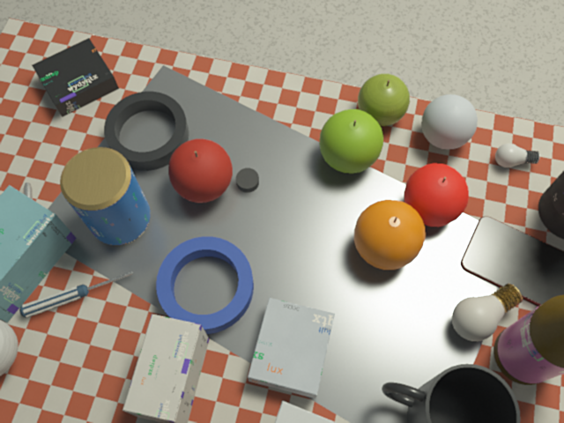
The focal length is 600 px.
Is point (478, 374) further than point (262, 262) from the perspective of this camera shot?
No

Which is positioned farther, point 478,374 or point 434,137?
point 434,137

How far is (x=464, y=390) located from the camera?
643mm

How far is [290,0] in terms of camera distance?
1.820m

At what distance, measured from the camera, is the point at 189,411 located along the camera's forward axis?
628mm

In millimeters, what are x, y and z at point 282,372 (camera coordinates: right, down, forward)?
(0, 167, 627)

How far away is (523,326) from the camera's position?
0.583 meters

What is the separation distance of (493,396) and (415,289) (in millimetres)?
145

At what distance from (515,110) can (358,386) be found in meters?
1.247

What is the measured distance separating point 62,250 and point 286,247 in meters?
0.262

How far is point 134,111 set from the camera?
30.80 inches

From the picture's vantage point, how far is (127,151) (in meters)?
0.739

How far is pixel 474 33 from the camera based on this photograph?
5.798 feet

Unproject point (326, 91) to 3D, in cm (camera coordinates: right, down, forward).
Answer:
(5.9, -16.0, 80.3)

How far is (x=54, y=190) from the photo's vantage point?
74.4 centimetres

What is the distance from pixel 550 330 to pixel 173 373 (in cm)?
35.1

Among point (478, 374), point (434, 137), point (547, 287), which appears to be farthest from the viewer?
point (434, 137)
